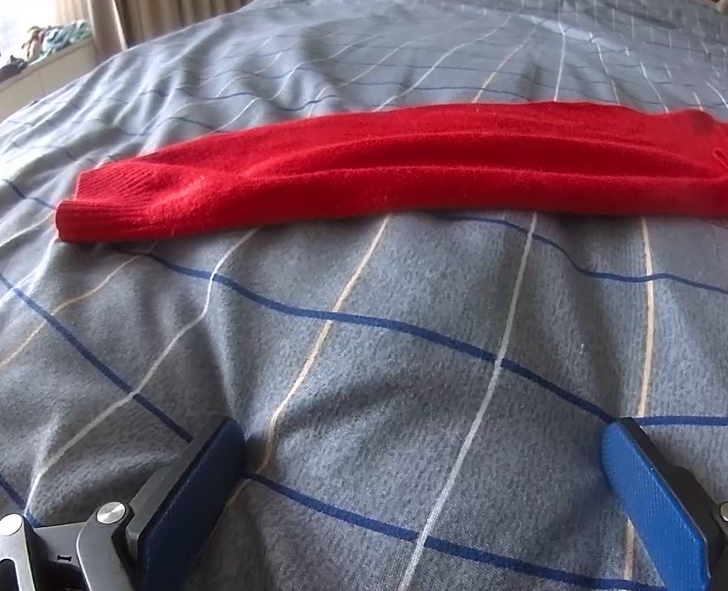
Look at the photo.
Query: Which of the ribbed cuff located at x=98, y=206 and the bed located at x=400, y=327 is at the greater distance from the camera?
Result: the ribbed cuff
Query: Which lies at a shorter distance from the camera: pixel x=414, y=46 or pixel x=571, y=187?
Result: pixel x=571, y=187
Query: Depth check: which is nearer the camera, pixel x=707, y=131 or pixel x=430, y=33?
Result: pixel x=707, y=131
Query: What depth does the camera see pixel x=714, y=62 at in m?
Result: ~0.552 metres
